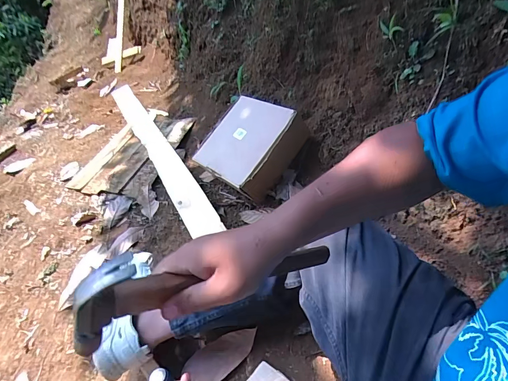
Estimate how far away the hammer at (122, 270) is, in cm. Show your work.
Opposite edges: (74, 346), (327, 248)
Real span parallel to the image plane ≈ 28.0 cm
Apparent span = √((327 − 74)² + (346 − 248)²) = 271 px
Focal length ≈ 330 px
Distance = focal length × real span ÷ apparent span = 330 × 28.0 ÷ 271 = 34.1 cm
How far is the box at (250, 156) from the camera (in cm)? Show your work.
Opposite edges: (283, 106), (228, 184)
Real span parallel to the image plane ≈ 28.4 cm
Apparent span = √((283 − 228)² + (184 − 106)²) = 95 px
Distance = focal length × real span ÷ apparent span = 330 × 28.4 ÷ 95 = 98.7 cm
